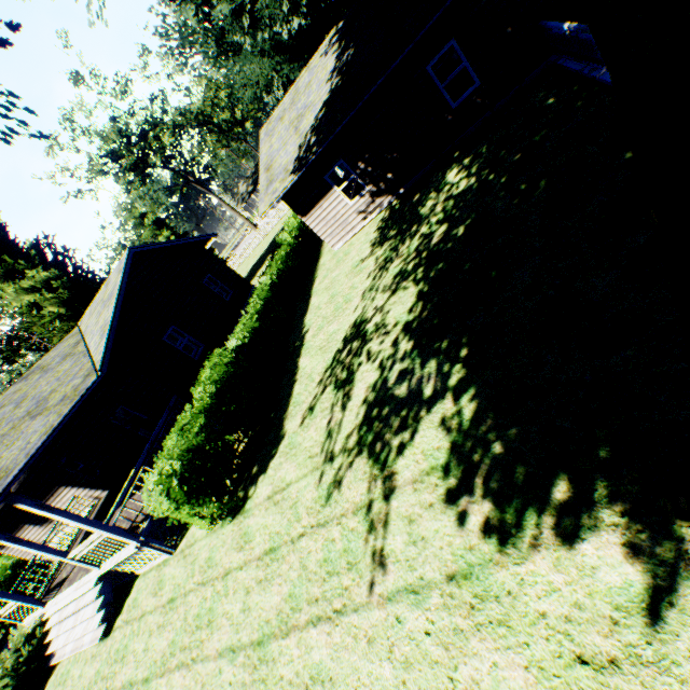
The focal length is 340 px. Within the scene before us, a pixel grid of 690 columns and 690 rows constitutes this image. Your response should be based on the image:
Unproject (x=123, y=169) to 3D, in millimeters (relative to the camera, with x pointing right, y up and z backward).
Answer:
(-23620, 18678, -36781)

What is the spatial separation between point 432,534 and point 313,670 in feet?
8.31

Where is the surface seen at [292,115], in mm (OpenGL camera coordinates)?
(-2289, 10028, -15102)

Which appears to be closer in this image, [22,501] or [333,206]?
[22,501]

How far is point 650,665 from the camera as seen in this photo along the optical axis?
2711mm

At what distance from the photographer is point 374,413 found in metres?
7.09

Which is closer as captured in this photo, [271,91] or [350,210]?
[350,210]

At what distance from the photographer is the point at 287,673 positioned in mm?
5031

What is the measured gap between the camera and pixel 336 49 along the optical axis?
13.8 m

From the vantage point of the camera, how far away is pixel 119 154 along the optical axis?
3522cm

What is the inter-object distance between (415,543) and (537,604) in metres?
1.63

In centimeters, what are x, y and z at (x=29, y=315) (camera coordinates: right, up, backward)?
(-2211, 208, -2419)

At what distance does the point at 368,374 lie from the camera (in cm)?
812

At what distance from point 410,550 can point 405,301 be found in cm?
572

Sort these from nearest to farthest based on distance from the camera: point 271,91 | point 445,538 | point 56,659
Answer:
point 445,538, point 56,659, point 271,91

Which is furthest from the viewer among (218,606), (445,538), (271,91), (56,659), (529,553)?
(271,91)

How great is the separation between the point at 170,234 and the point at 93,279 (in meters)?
28.0

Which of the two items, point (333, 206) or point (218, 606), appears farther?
point (333, 206)

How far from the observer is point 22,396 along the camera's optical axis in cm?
1226

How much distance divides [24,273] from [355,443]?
28067 mm

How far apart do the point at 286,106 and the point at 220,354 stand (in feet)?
41.4

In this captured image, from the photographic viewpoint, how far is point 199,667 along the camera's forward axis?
21.1ft

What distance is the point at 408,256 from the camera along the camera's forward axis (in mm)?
10320
